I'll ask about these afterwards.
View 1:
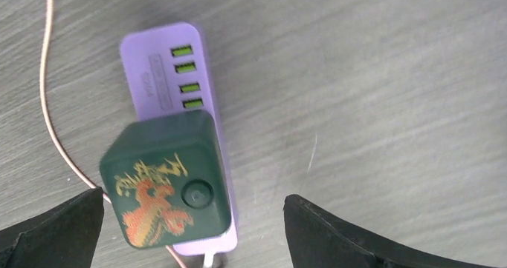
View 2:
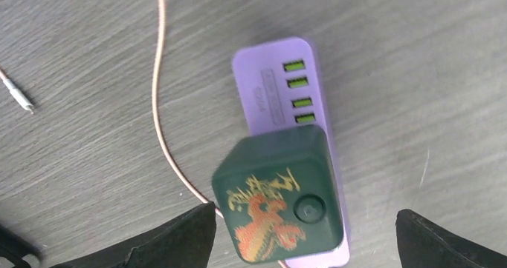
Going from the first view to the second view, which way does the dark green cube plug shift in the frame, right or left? right
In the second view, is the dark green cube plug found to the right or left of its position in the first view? right
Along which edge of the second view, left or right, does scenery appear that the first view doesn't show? left
